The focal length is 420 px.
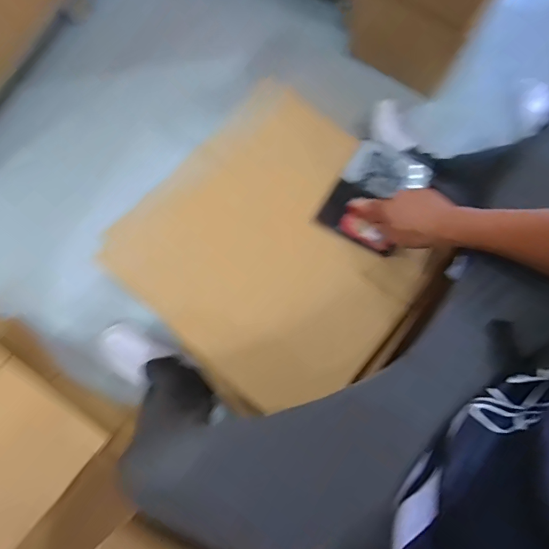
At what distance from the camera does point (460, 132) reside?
3.907 feet

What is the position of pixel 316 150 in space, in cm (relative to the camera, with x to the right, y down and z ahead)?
(7.9, -22.9, 78.7)

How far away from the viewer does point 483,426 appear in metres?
0.44

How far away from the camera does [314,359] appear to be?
698 millimetres

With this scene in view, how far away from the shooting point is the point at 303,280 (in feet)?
2.42

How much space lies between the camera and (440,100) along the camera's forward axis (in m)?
1.14

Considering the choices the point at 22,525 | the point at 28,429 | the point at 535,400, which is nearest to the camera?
the point at 535,400

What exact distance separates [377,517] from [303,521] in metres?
0.08

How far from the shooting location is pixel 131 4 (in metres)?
1.21

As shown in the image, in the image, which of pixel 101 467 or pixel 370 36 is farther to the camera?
pixel 370 36

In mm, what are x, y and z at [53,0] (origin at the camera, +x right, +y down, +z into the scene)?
(-529, -658, 1018)

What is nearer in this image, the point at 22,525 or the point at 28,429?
the point at 22,525

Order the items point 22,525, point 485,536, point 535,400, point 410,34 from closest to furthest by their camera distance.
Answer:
1. point 485,536
2. point 535,400
3. point 22,525
4. point 410,34

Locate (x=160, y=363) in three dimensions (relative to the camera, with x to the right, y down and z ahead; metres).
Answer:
(-0.242, 0.190, 0.902)

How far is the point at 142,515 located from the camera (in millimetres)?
502

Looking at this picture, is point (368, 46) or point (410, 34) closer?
point (410, 34)

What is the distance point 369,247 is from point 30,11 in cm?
95.4

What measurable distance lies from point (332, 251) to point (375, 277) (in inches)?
3.31

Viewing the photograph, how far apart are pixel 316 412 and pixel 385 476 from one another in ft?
0.35

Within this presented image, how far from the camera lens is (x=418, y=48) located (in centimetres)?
102.4

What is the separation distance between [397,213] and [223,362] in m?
0.37

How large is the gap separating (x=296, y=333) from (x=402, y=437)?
0.25 meters

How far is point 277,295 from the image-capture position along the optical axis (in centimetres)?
73.8
